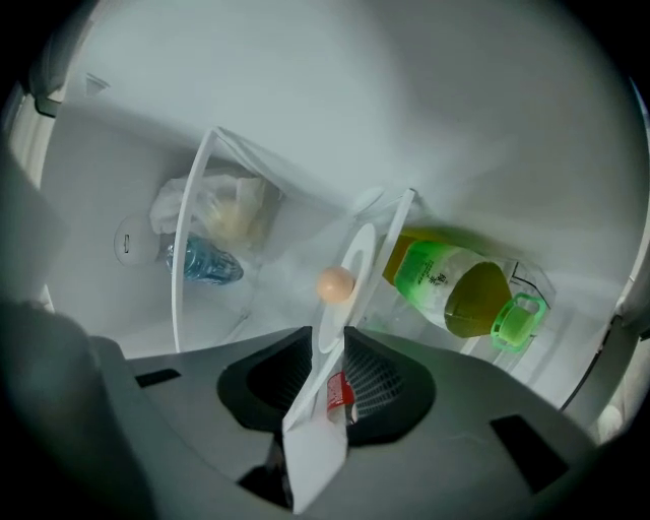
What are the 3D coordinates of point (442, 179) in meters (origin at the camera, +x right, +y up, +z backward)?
(0.083, 0.055, -0.086)

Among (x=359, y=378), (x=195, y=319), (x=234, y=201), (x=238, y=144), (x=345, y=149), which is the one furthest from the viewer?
(x=195, y=319)

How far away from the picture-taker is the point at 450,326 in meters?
0.117

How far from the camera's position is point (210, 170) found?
0.705 ft

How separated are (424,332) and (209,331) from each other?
1.919 feet

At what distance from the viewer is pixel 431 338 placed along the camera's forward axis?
1.095 ft

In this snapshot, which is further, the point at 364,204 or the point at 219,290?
the point at 219,290

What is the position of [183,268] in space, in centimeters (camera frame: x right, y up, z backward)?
(-16.0, -1.3, -13.6)

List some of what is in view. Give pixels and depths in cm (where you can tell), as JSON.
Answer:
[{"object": "water bottle", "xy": [202, 263]}, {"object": "plate", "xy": [354, 267]}, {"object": "egg", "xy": [333, 284], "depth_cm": 15.6}, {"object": "green bottle", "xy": [457, 288], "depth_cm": 11.1}]

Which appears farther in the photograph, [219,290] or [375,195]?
[219,290]

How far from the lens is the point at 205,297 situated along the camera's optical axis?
1.375 ft

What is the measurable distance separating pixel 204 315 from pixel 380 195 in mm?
520

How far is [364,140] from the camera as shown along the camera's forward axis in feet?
0.284

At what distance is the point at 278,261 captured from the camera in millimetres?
418

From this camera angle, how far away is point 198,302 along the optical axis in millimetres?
395

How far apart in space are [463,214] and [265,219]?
0.353 m

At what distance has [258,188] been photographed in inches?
9.80

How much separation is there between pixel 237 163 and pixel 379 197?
0.748 ft
